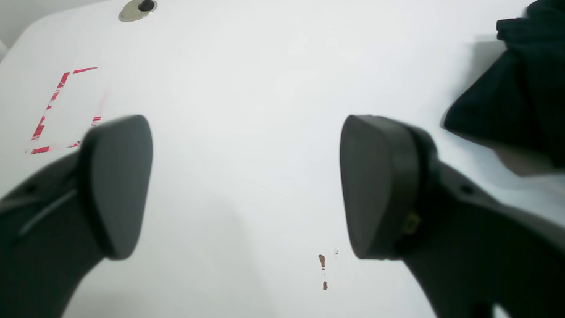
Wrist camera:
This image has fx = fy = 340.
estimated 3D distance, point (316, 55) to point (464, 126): 6.7 inches
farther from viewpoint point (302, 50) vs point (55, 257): point (302, 50)
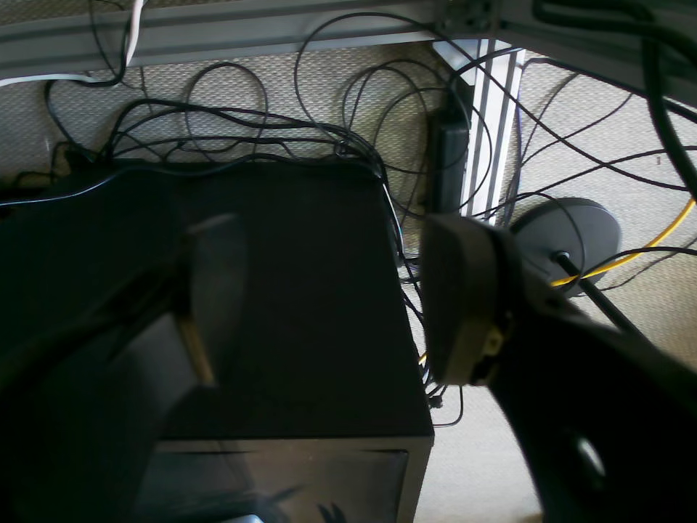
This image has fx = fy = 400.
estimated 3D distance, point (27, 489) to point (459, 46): 22.9 inches
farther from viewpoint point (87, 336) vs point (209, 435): point (209, 435)
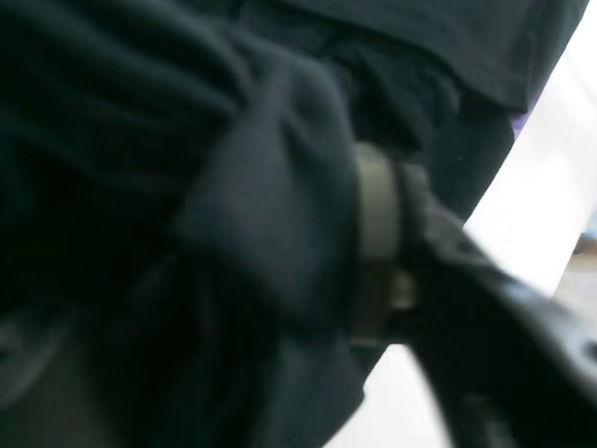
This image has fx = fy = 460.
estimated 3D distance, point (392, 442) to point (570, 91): 9.7 inches
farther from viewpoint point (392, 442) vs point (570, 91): point (570, 91)
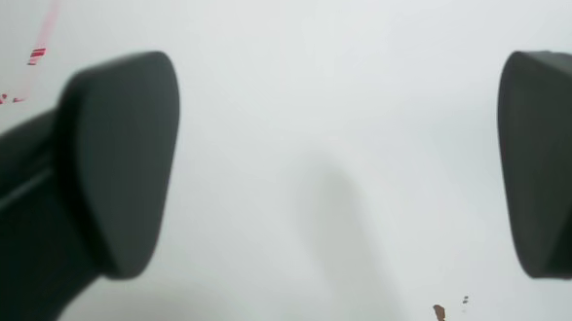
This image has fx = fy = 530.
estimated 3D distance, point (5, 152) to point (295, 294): 6.1 inches
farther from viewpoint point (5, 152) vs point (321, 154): point (321, 154)
